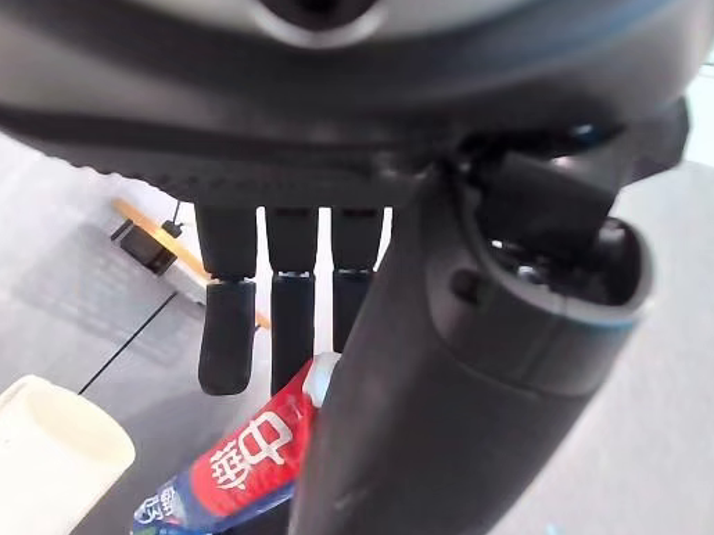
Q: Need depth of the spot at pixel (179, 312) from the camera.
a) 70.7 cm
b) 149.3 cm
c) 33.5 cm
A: a)
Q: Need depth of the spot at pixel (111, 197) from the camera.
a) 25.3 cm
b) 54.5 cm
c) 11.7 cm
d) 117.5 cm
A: b)
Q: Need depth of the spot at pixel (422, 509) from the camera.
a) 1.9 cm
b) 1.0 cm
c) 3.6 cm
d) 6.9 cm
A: d)
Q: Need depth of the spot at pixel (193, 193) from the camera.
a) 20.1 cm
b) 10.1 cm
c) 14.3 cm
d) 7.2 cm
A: d)
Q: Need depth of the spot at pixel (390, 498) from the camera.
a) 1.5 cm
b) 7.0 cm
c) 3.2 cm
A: b)
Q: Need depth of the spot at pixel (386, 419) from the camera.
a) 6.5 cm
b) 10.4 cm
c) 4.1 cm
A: a)
